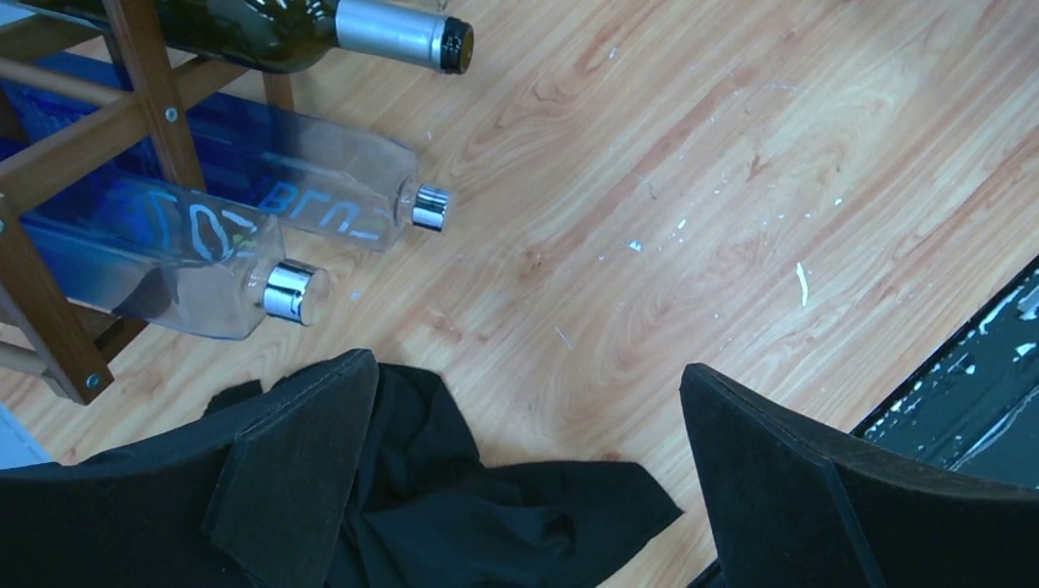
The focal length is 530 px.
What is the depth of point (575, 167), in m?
0.432
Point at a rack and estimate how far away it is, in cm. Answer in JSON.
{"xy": [77, 337], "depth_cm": 26.5}
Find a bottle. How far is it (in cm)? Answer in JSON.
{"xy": [161, 254], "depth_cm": 26.6}
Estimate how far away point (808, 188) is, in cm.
42.2
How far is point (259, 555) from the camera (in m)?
0.088
